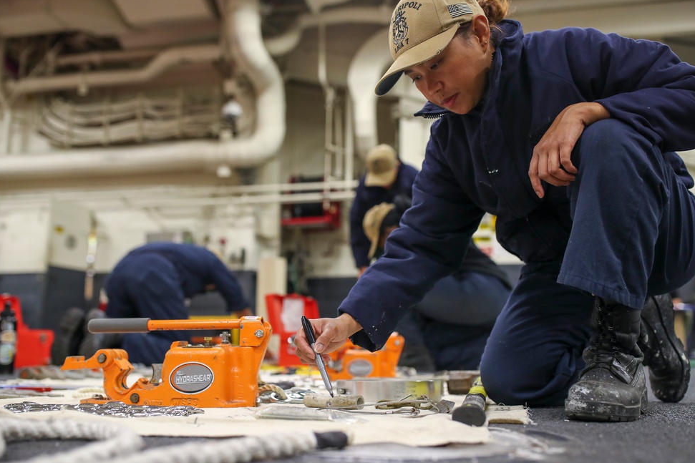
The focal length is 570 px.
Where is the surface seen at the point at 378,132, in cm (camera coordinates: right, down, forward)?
(36, -112, 647)

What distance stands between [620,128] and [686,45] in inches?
204

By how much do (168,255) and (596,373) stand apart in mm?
2315

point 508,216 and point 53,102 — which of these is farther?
point 53,102

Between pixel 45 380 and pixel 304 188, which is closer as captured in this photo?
pixel 45 380

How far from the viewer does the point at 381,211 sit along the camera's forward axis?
288 cm

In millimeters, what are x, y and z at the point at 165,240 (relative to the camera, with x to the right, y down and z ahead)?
(-1906, 90, 5964)

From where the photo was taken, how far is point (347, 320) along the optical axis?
1.16 metres

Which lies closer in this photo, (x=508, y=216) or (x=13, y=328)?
(x=508, y=216)

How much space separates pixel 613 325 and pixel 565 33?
0.60 m

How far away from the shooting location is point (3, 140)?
6483 millimetres

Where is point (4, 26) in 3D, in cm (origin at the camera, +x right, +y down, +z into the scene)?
(-348, -208, 576)

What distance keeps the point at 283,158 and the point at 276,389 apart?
5315 millimetres

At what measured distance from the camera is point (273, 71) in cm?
520

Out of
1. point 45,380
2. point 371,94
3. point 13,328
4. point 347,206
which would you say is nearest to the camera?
point 45,380

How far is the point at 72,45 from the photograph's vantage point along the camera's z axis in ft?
21.4

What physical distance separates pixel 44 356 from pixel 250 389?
9.87 feet

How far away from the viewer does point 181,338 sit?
115 inches

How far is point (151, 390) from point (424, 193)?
2.50 ft

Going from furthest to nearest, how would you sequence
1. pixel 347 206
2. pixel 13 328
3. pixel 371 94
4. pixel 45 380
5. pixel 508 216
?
1. pixel 347 206
2. pixel 371 94
3. pixel 13 328
4. pixel 45 380
5. pixel 508 216

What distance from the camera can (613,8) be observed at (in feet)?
16.3

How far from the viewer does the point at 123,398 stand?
1231 millimetres

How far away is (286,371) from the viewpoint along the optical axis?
2681 millimetres
